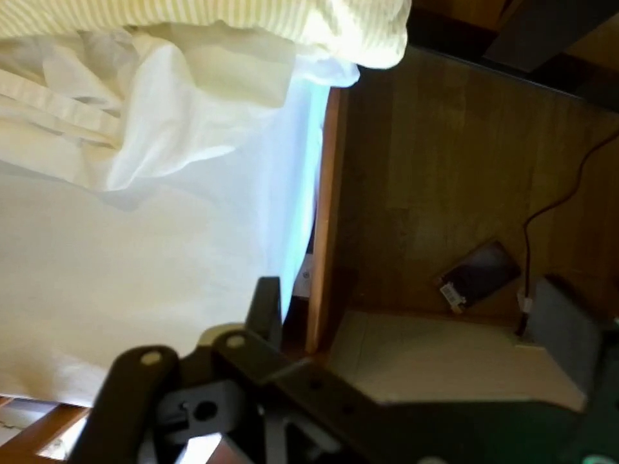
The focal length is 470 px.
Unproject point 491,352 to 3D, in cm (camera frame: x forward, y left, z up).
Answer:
(100.6, -39.2, -26.1)

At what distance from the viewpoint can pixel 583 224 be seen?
1113 millimetres

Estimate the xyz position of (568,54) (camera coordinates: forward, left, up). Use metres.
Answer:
(0.955, -0.529, 0.363)

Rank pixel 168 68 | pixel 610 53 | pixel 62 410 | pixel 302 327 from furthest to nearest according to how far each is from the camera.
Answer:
pixel 610 53 → pixel 302 327 → pixel 62 410 → pixel 168 68

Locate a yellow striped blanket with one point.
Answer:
(164, 16)

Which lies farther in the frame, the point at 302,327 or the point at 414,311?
the point at 414,311

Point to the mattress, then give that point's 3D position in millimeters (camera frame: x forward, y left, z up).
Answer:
(133,238), at (441, 163, -6)

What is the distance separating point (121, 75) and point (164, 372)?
386 mm

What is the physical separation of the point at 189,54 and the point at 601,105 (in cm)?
89.2

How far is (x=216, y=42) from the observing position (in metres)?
0.408

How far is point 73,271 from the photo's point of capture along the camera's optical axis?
0.448 meters

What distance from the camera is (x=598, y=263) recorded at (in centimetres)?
111.9

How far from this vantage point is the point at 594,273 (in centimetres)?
112.5

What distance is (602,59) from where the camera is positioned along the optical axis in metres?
1.043

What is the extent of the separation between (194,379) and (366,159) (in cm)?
112.1

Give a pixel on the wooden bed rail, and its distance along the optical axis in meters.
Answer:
(325, 225), 0.663 meters

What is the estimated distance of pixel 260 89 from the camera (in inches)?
15.89

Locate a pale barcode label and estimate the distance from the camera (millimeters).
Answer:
[451, 294], 1202 millimeters

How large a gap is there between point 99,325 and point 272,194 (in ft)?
0.677

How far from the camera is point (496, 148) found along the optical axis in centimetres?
112.8

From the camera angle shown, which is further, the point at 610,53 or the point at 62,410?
the point at 610,53

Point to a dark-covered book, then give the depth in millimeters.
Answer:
(483, 270), 1175 millimeters

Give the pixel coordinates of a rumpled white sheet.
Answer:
(183, 122)
